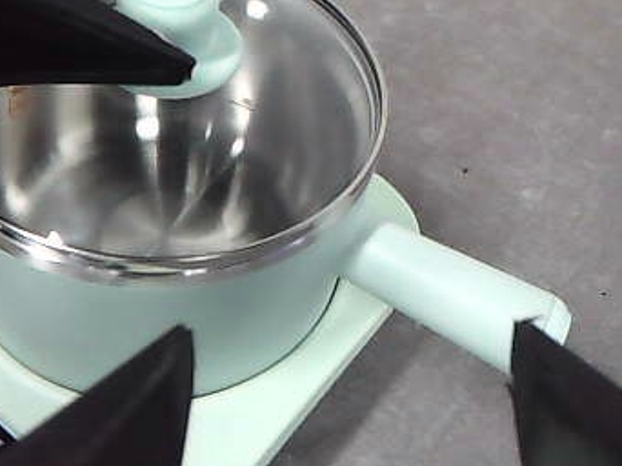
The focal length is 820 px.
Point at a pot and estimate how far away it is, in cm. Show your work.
Position in the image: (120, 215)
Edge pixels: (1, 341), (380, 147)
Apparent span = √((380 - 1)² + (341 - 147)²) = 426 px
Real span ≈ 15.4 cm
Depth = focal length × real span / apparent span = 820 × 15.4 / 426 = 29.6 cm
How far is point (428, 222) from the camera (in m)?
0.456
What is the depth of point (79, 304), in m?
0.255
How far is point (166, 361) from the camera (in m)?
0.107
